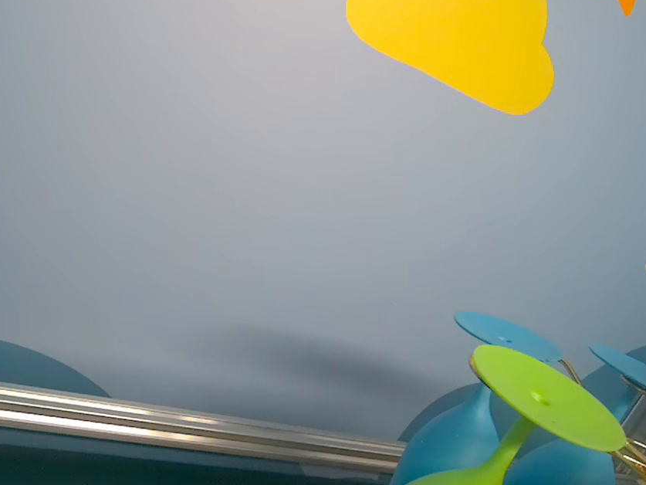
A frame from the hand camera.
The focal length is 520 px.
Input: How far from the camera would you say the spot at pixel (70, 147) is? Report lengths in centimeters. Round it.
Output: The estimated depth of the spot at pixel (70, 147) from the camera is 44 cm.
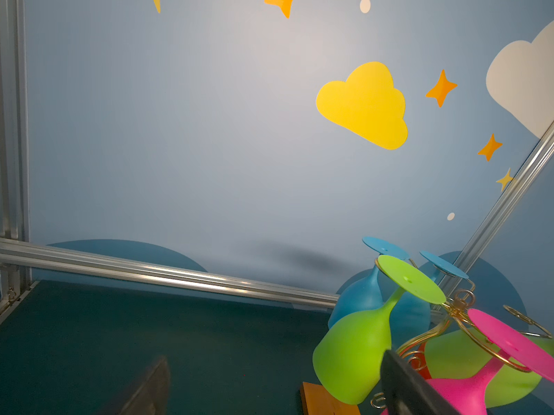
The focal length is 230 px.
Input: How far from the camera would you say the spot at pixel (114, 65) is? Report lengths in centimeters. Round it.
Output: The estimated depth of the spot at pixel (114, 65) from the camera is 38 cm.
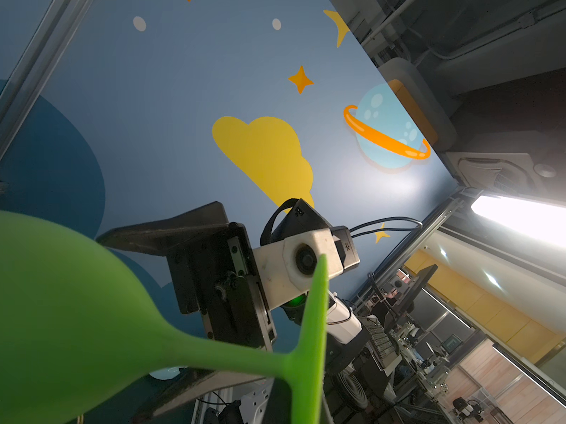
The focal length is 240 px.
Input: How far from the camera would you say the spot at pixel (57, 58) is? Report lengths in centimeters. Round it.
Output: The estimated depth of the spot at pixel (57, 58) from the camera is 57 cm.
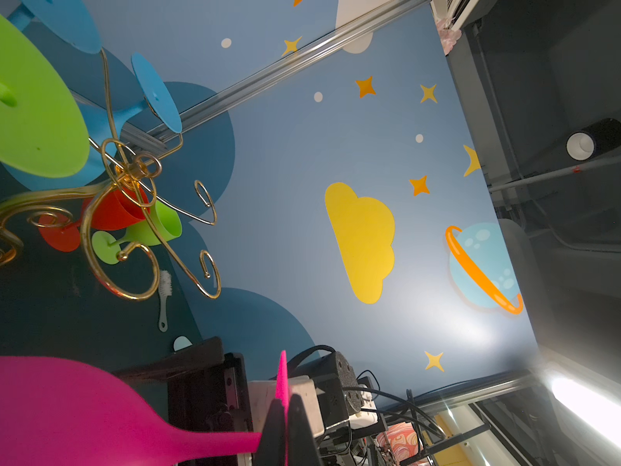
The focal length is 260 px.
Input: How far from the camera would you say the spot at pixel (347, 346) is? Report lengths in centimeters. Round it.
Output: The estimated depth of the spot at pixel (347, 346) from the camera is 82 cm.
